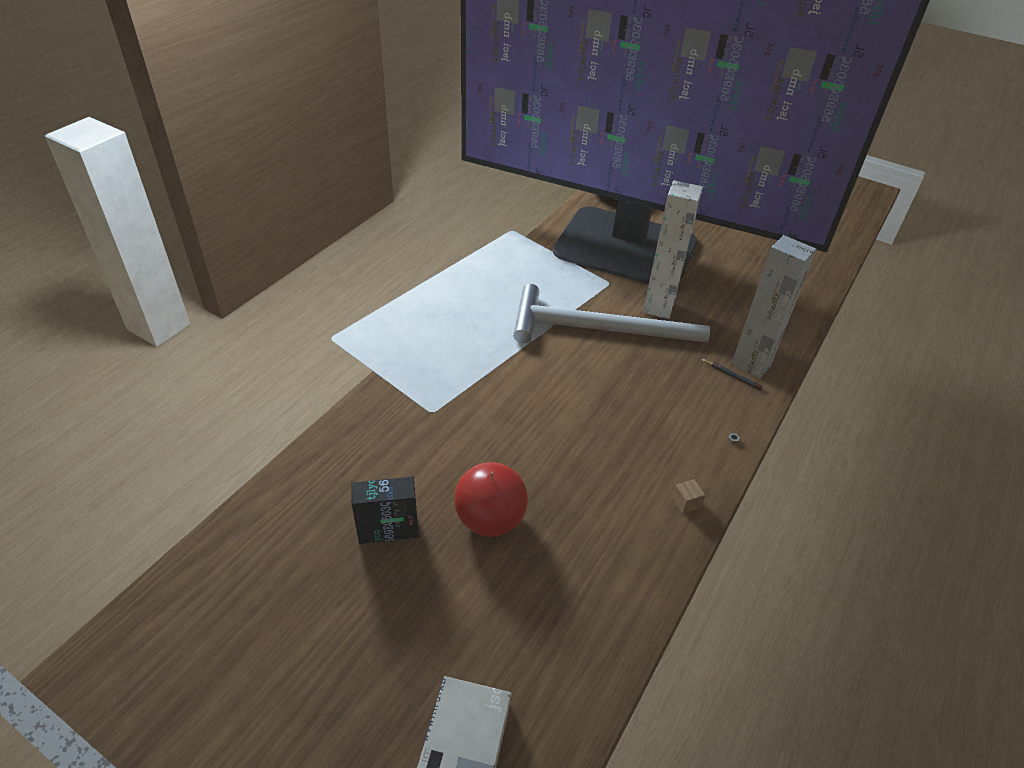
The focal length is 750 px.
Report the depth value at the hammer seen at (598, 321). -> 1113 millimeters.
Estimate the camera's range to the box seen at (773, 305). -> 990 millimeters.
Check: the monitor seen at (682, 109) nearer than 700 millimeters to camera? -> No.
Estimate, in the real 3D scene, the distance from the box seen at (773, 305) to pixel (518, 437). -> 379 millimeters.
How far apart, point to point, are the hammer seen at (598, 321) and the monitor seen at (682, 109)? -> 330 millimeters.
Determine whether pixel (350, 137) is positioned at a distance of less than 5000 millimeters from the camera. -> Yes.
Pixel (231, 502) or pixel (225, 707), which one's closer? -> Pixel (225, 707).
